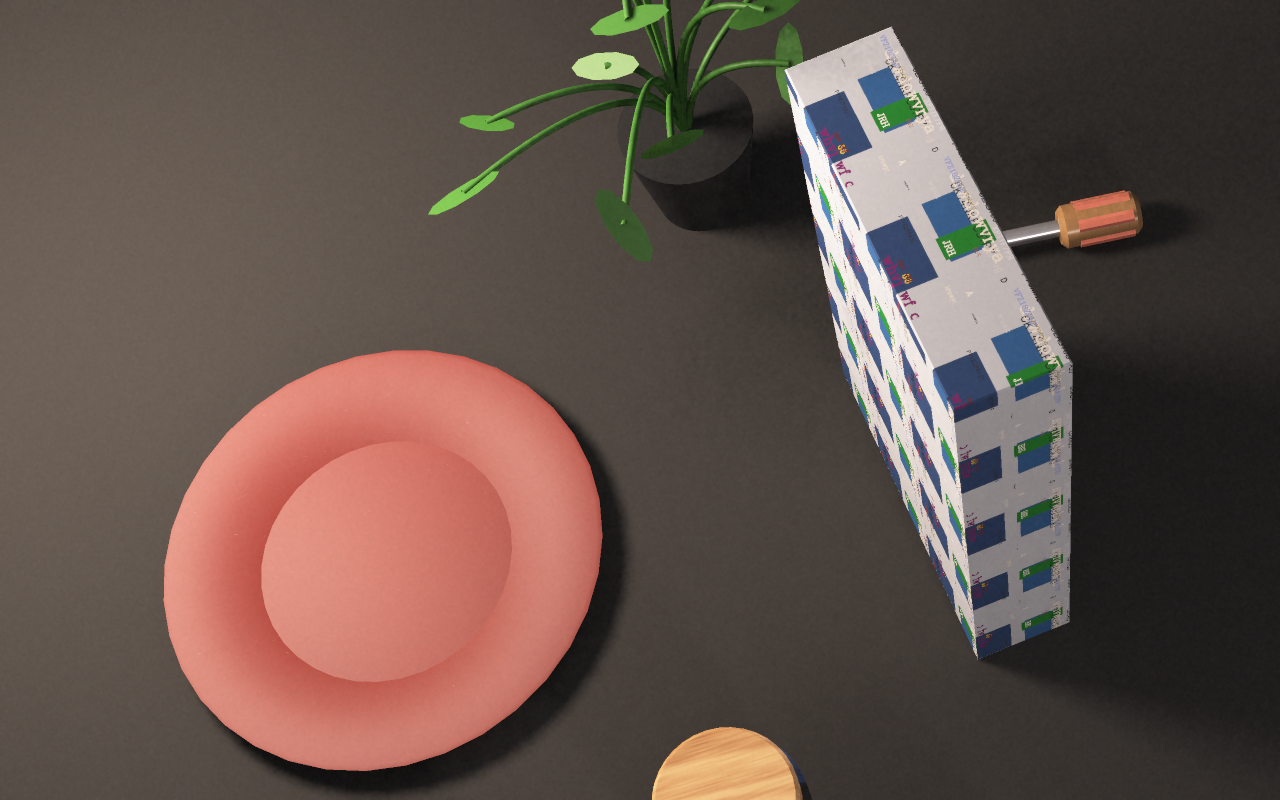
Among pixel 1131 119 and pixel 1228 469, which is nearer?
pixel 1228 469

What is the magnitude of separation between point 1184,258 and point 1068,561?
0.250 m

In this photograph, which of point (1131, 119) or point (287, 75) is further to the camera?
point (287, 75)

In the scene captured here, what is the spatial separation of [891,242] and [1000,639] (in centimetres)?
29.8

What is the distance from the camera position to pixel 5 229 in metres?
1.376

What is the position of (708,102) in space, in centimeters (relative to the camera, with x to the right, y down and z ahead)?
(4.0, -17.4, 123.6)

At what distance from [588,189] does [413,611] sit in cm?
29.0

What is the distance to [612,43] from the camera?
1.358 m

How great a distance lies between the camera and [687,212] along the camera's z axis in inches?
49.43

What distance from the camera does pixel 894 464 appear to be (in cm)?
115.3

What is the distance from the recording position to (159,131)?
1.390m

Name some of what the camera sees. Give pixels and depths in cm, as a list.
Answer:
- plate (382, 560): 121.7 cm
- box (940, 340): 88.2 cm

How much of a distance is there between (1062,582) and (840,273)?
196mm

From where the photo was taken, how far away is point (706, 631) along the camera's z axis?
1.167m

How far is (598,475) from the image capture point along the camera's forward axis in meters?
1.221

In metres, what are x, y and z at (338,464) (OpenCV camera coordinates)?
(-0.178, 0.038, 1.250)

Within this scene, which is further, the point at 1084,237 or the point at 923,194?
the point at 1084,237

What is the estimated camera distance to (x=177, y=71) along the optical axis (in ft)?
4.626
